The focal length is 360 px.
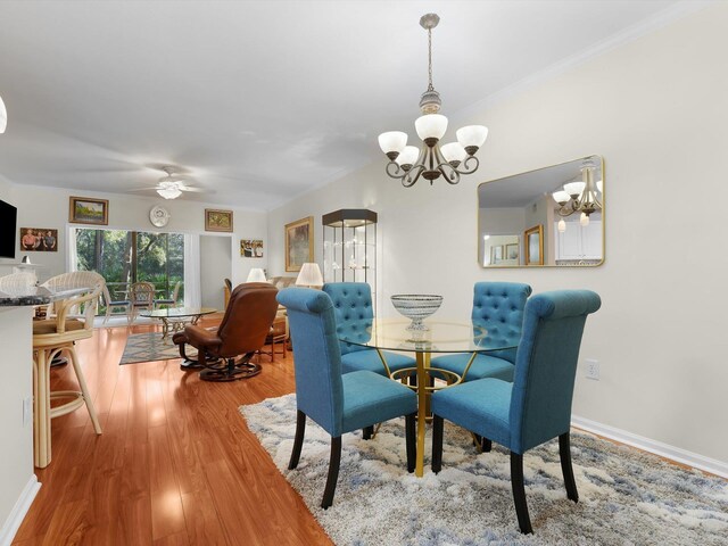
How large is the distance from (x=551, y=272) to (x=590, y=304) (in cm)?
122

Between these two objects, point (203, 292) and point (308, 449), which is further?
point (203, 292)

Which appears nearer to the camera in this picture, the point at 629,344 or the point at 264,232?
the point at 629,344

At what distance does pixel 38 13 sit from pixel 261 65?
4.12ft

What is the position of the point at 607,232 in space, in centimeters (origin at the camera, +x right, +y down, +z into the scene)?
(162, -27, 236)

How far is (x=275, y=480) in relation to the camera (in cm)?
185

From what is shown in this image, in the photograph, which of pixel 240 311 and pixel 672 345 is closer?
pixel 672 345

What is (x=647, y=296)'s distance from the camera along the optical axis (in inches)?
85.7

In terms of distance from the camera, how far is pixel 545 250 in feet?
8.86

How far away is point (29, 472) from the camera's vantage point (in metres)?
1.71

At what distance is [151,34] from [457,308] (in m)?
3.11

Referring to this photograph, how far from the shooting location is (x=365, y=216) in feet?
14.3

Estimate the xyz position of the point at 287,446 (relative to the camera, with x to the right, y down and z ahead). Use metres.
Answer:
(-0.47, 1.06, 2.17)

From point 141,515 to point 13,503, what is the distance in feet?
1.64

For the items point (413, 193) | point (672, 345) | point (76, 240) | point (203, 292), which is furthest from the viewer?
point (203, 292)

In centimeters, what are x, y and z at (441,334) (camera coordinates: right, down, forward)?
(45, 36, 207)

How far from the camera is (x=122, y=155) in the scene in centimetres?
447

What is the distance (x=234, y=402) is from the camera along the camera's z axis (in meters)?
2.94

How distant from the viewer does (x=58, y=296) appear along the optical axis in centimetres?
147

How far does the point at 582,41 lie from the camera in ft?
7.69

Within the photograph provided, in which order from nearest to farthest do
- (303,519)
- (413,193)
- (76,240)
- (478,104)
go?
1. (303,519)
2. (478,104)
3. (413,193)
4. (76,240)

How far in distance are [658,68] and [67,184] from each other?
7.63 metres

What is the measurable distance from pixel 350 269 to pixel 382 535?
3.78 meters
